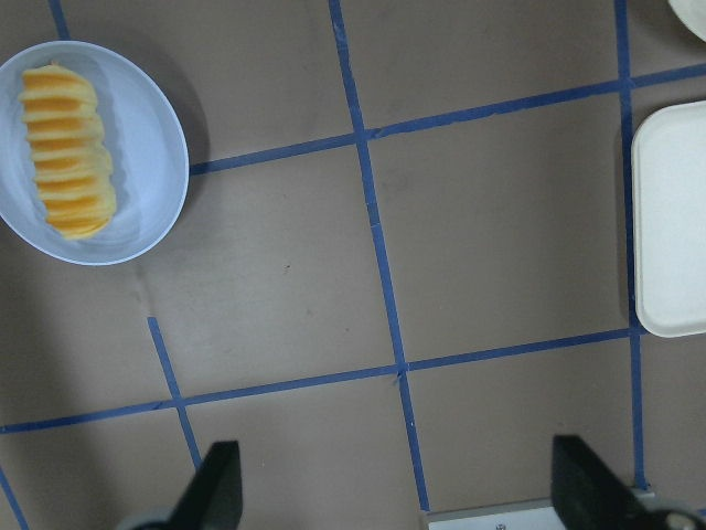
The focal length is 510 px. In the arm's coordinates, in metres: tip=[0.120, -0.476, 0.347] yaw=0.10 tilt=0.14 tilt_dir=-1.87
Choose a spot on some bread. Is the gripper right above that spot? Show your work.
Bread: at (72, 160)
Spot straight below the gripper: (387, 245)
Error right in the image ≈ -0.275 m
Error up in the image ≈ 0.088 m
Image right, in the arm's axes = (cos(yaw), sin(yaw)) = (cos(0.10), sin(0.10)) = (0.995, 0.100)
Image up, in the arm's axes = (-sin(yaw), cos(yaw)) = (-0.100, 0.995)
Move = error right × image right + error up × image up = -0.275 × (0.995, 0.100) + 0.088 × (-0.100, 0.995) = (-0.282, 0.060) m
Target = tip + move = (0.120, -0.476) + (-0.282, 0.060) = (-0.162, -0.416) m
Length of the move = √((-0.282)² + 0.060²) = 0.288 m
Lined up (within 0.02 m)? 0.288 ≥ 0.02, so no
